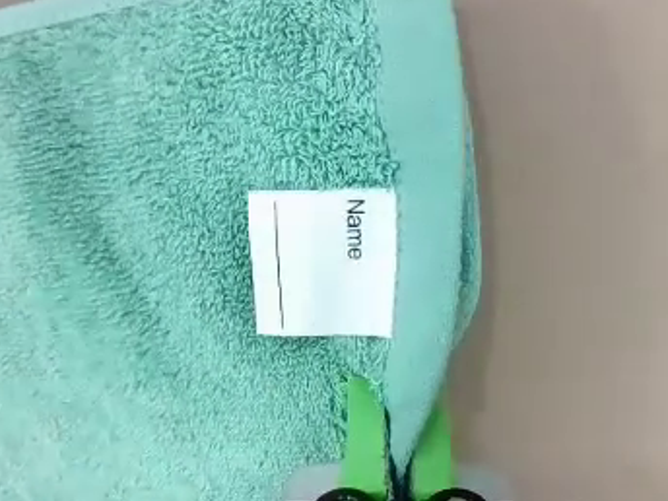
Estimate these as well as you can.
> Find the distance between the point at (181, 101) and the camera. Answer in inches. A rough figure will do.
About 6 in.
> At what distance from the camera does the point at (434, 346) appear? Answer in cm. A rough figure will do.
About 13 cm.
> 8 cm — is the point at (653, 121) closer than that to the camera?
No.
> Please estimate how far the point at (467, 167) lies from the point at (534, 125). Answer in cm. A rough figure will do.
About 3 cm.
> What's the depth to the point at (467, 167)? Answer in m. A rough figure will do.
About 0.13 m.
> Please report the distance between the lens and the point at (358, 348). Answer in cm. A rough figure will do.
About 15 cm.
